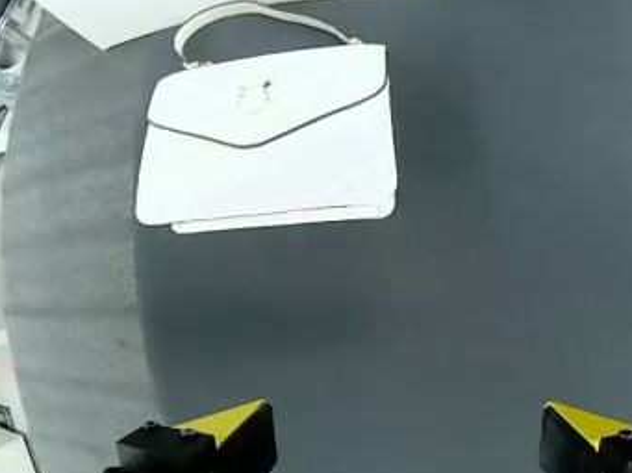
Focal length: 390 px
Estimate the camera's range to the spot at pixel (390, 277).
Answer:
About 31.8 cm from the camera.
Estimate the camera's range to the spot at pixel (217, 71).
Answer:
About 29.6 cm from the camera.
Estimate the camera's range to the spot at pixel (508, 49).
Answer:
About 31.2 cm from the camera.
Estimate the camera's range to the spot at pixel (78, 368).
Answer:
About 37.4 cm from the camera.
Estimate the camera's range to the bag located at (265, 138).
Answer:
About 27.2 cm from the camera.
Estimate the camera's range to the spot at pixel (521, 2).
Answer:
About 31.2 cm from the camera.
